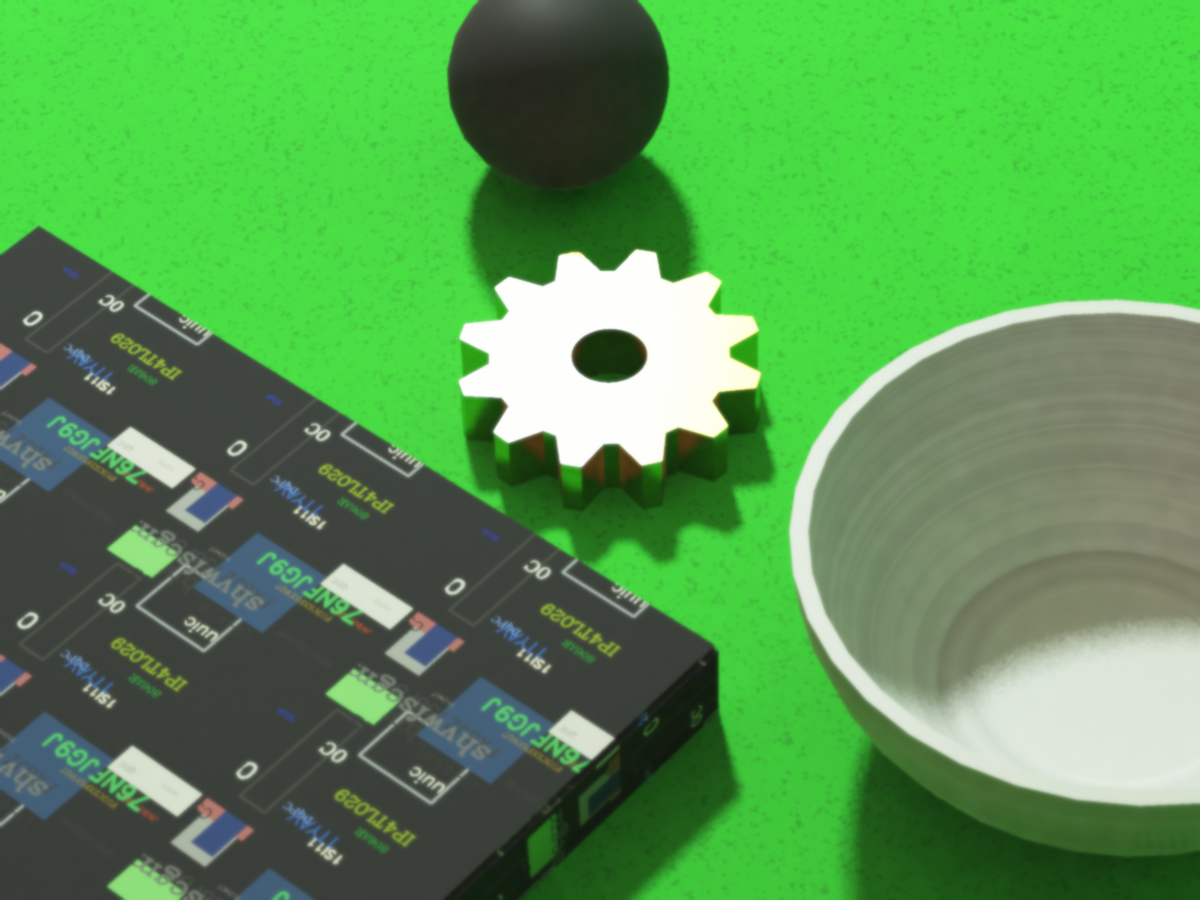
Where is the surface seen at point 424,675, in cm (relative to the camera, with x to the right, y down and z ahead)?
(-3.0, 3.8, 68.5)

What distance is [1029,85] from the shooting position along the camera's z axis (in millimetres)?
808

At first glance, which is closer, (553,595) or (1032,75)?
(553,595)

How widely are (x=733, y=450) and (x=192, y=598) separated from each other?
10.7 cm

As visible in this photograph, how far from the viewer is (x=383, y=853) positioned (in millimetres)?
660

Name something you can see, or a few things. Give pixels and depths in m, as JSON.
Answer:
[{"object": "ball", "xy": [558, 87], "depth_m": 0.760}]

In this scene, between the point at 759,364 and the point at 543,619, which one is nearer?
the point at 543,619

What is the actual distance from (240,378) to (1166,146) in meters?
0.192

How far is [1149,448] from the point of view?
717mm

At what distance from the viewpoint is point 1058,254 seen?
2.543 ft

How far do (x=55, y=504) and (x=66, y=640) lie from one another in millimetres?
32

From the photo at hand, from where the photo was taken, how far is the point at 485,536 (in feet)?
2.318

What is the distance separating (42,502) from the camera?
0.715 meters

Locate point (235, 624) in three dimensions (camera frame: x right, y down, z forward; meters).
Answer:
(-0.062, 0.030, 0.694)

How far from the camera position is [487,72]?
76.4 cm

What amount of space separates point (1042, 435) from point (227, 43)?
0.203 metres

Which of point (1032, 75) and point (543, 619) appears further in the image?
point (1032, 75)

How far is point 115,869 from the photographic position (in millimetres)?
659
